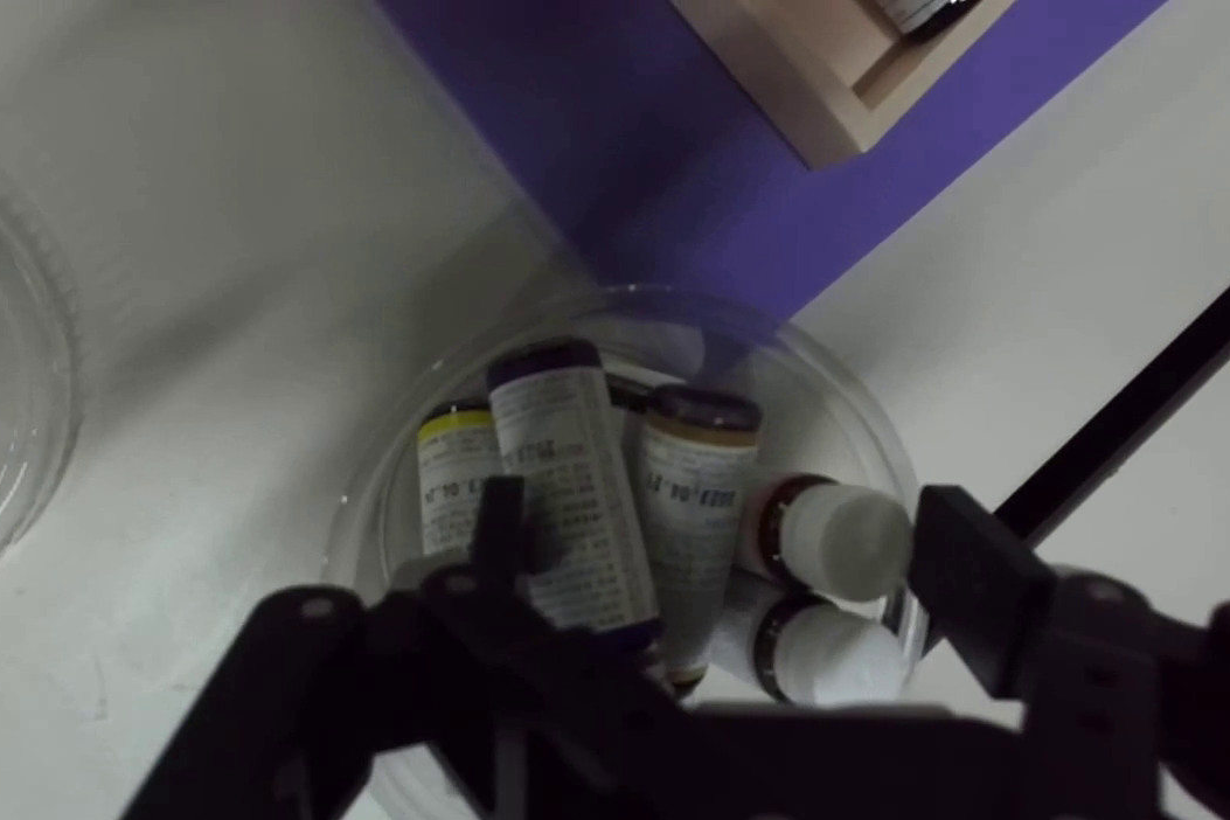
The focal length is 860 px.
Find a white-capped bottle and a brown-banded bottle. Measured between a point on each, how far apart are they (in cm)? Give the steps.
White-capped bottle: pixel (848, 541), depth ≈ 16.3 cm
Brown-banded bottle: pixel (697, 502), depth ≈ 16.8 cm
Offset in the image plane ≈ 2.9 cm
Depth offset = 16.8 - 16.3 = 0.5 cm
Total distance = sqrt(offset in the image plane^2 + depth offset^2) = sqrt(2.9^2 + 0.5^2) = 2.9 cm
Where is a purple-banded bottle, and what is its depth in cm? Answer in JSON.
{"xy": [575, 491], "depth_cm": 16.2}
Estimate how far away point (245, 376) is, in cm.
20.8
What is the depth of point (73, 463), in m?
0.202
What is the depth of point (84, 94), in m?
0.195
